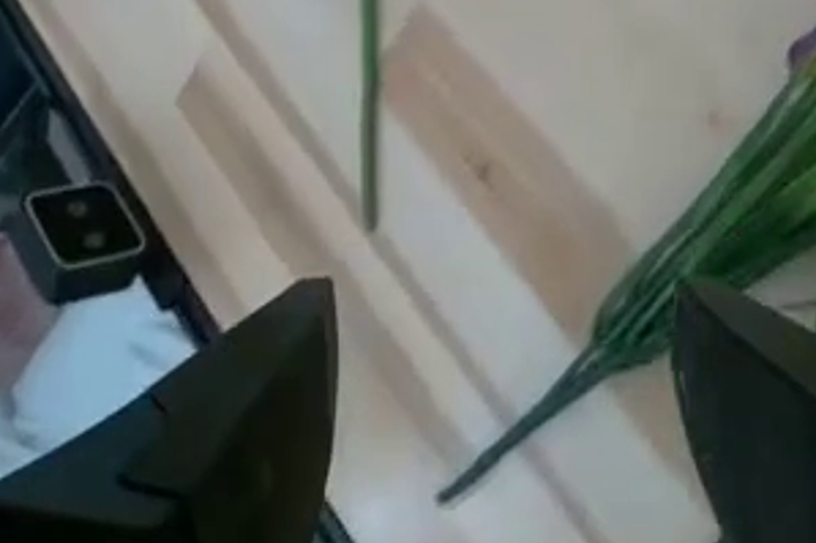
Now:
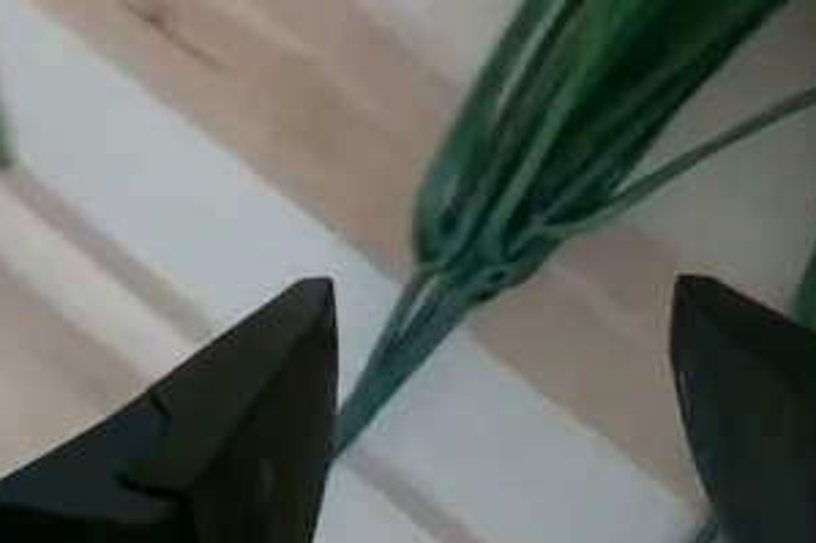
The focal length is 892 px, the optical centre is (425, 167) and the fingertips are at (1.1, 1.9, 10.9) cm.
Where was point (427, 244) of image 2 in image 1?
[600, 330]
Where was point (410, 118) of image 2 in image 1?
[607, 262]
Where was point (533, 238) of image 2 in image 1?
[653, 341]
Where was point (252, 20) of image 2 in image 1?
[534, 189]
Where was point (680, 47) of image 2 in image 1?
[739, 267]
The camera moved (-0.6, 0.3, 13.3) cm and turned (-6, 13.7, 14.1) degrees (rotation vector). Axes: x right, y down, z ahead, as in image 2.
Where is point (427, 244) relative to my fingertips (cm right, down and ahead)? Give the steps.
Match in image 1: (600, 330)
Lens distortion: small, but the shift is too small to rely on once the turn is undone
Depth ≈ 15.1 cm
Right of the camera = (x - centre x) × depth / focal length = (427 - 425) × 15.1 / 892 = 0.0 cm
Down from the camera = (y - centre y) × depth / focal length = (244 - 167) × 15.1 / 892 = 1.3 cm
Offset = (right, down, depth) - fingertips = (0.0, 1.3, 15.1) - (1.1, 1.9, 10.9) = (-1.1, -0.6, 4.2) cm
Between the fingers? no
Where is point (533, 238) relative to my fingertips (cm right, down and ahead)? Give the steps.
Match in image 1: (653, 341)
Lens distortion: small
Corrected for the turn = (653, 341) rotated by (6, -13.7, -14.1) degrees = (458, 210)
Shift in x = 458 - 533 = -75 px
Pixels from centre = 458 - 425 = 33 px
Depth = (focal length × move right - pixels from centre × move ahead) / shift = (892 × (-0.6) - 33 × 13.3) / (-75) = (-535.2 - 438.9) / (-75) = -974.1 / (-75) = 13.0 cm
Right of the camera = (x - centre x) × depth / focal length = (533 - 425) × 13.0 / 892 = 1.6 cm
Down from the camera = (y - centre y) × depth / focal length = (238 - 167) × 13.0 / 892 = 1.0 cm
Offset = (right, down, depth) - fingertips = (1.6, 1.0, 13.0) - (1.1, 1.9, 10.9) = (0.5, -0.9, 2.1) cm
Between the fingers? no
